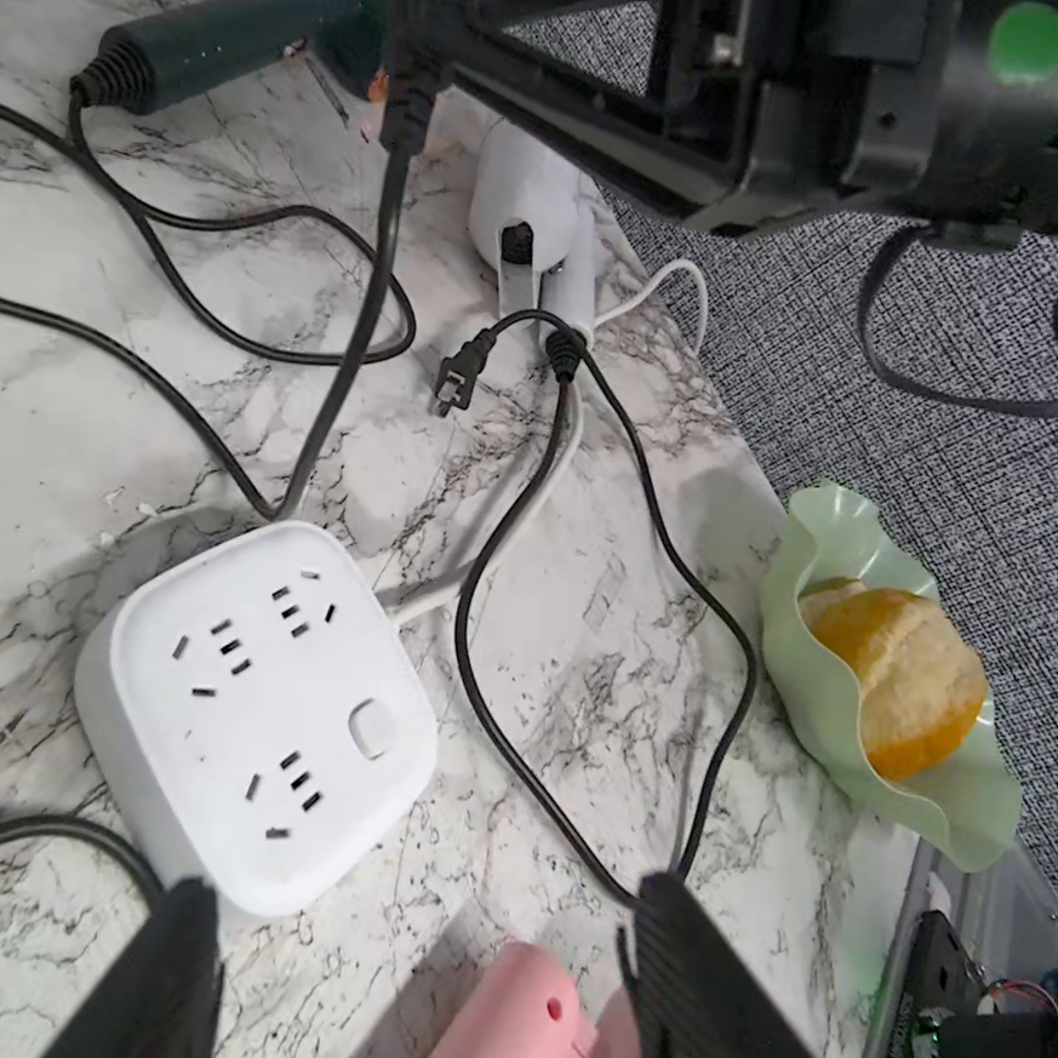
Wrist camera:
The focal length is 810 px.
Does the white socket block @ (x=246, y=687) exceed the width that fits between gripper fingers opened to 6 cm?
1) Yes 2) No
1

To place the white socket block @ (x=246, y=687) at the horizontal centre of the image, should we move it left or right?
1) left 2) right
2

